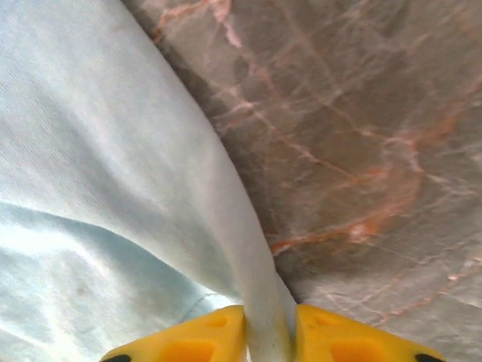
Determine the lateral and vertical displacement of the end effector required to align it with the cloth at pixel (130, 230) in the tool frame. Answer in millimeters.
Go 42 millimeters left and 21 millimeters up.
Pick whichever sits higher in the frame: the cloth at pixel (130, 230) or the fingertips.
In the frame, the cloth at pixel (130, 230) appears higher than the fingertips.
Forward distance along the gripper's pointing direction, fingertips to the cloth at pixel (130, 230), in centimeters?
Around 1.4 centimeters to go.
